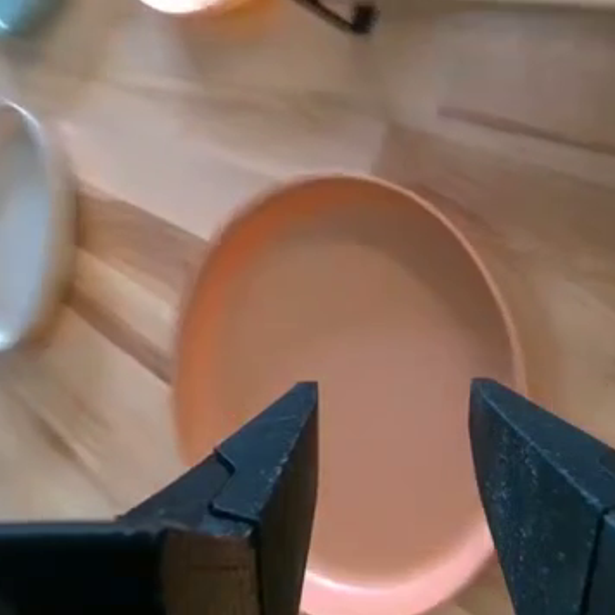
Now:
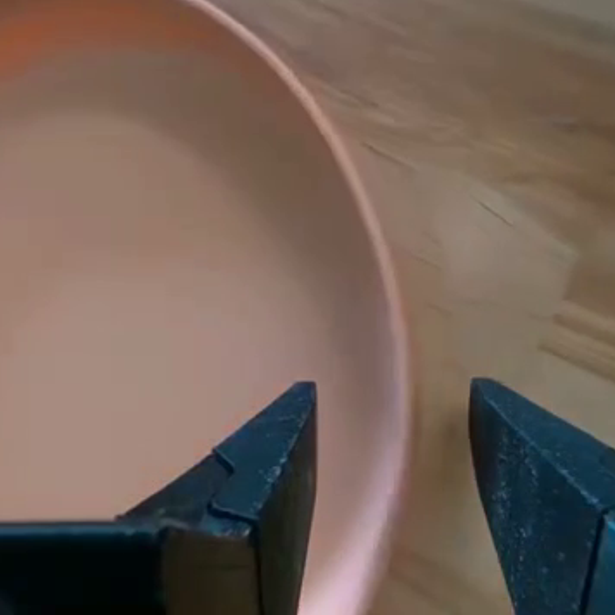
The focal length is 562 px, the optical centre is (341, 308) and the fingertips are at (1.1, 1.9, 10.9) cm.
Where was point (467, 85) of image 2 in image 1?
[557, 225]
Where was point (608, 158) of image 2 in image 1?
out of view
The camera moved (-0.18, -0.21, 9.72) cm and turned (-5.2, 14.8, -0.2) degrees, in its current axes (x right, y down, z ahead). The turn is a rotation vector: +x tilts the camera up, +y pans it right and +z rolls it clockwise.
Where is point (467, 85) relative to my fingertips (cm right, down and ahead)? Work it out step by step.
Same point in image 1: (557, 225)
Lens distortion: small
Corrected for the turn = (557, 225) rotated by (5.2, -14.8, 0.2) degrees = (405, 179)
Parallax in y = 179 - 85 = 94 px
Pixels from centre = 179 - 308 = -129 px
Depth = (focal length · move down - pixels from centre · move ahead) / parallax = (562 · (-0.21) - (-129) · 9.72) / 94 = (-118.02 - (-1253.88)) / 94 = 1135.86 / 94 = 12.1 cm
Right of the camera = (x - centre x) · depth / focal length = (467 - 341) · 12.1 / 562 = 2.7 cm
Down from the camera = (y - centre y) · depth / focal length = (85 - 308) · 12.1 / 562 = -4.8 cm
Offset = (right, down, depth) - fingertips = (2.7, -4.8, 12.1) - (1.1, 1.9, 10.9) = (1.6, -6.7, 1.2) cm
Is that point where the fingertips would close? no
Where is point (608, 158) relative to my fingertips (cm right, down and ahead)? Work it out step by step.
Same point in image 1: out of view, so can't triangulate
Estimated depth ≈ 11.1 cm
Right of the camera = (x - centre x) · depth / focal length = (608 - 341) · 11.1 / 562 = 5.3 cm
Down from the camera = (y - centre y) · depth / focal length = (158 - 308) · 11.1 / 562 = -3.0 cm
Offset = (right, down, depth) - fingertips = (5.3, -3.0, 11.1) - (1.1, 1.9, 10.9) = (4.2, -4.9, 0.2) cm
Is that point where the fingertips would close? no
